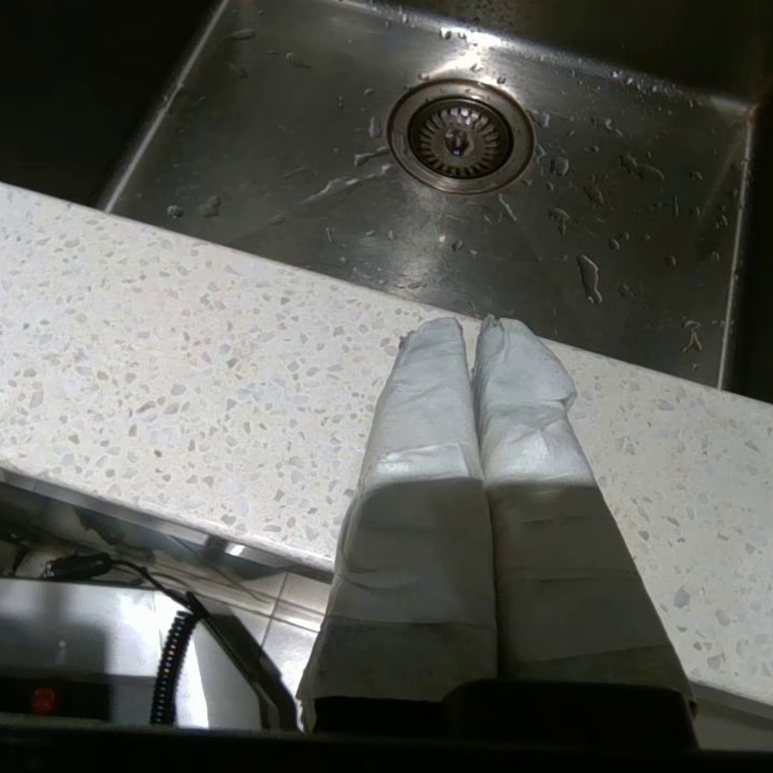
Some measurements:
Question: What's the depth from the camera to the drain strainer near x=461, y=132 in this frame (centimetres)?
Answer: 58.4

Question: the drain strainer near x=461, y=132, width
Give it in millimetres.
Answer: 121

